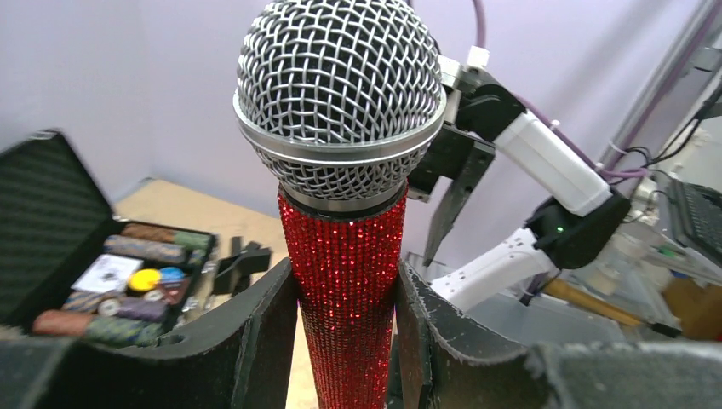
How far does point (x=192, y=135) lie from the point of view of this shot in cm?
92.2
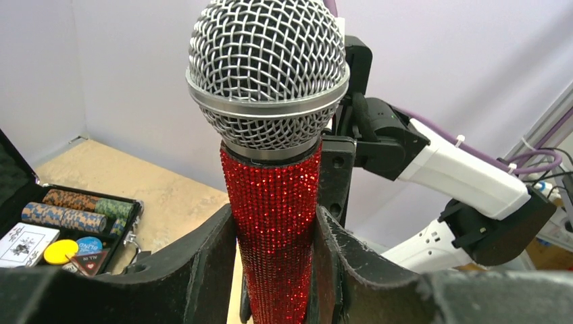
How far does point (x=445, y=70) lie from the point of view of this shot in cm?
54.8
